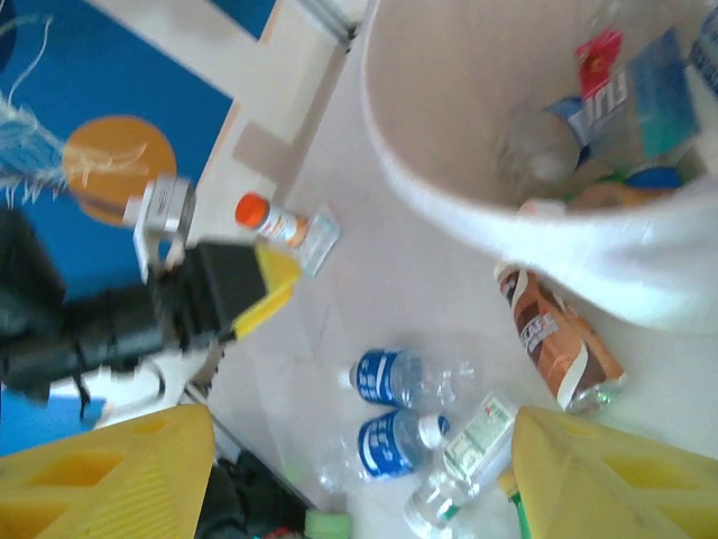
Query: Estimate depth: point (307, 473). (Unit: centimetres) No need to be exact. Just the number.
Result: 56
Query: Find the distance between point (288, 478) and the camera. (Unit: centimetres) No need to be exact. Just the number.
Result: 58
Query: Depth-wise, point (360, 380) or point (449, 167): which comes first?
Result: point (449, 167)
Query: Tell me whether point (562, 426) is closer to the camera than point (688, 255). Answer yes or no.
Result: yes
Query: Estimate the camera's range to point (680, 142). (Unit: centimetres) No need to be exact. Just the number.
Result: 30
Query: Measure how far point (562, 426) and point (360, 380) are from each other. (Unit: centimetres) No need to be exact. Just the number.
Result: 41
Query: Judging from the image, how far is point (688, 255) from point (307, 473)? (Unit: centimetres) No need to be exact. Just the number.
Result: 52
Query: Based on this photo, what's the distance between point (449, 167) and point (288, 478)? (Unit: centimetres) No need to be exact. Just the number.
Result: 48
